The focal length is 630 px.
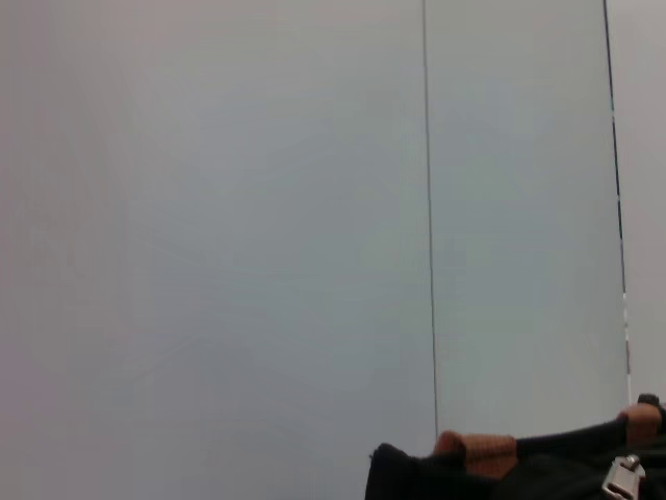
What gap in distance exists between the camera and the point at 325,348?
1.568ft

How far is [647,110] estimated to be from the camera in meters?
0.818

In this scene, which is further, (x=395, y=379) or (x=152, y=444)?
(x=395, y=379)

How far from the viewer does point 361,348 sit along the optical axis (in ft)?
1.649

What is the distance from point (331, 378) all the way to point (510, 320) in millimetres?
250

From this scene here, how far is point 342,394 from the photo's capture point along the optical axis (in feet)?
1.590

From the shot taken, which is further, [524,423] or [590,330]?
[590,330]

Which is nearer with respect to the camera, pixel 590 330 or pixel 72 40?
pixel 72 40

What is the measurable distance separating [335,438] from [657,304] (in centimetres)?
53.0

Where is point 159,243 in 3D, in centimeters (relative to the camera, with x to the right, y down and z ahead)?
(-10.4, -0.6, 39.9)

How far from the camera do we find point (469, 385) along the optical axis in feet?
1.934

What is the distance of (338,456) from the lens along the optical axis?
1.558 ft

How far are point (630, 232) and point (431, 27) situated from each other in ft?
1.353

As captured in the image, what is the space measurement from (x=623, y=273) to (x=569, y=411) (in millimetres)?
228

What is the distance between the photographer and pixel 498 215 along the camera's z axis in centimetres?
65.3

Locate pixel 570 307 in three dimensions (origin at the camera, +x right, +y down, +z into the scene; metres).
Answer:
(0.280, 0.063, 0.730)

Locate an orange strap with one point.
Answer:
(472, 447)

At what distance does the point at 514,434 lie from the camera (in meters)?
0.624
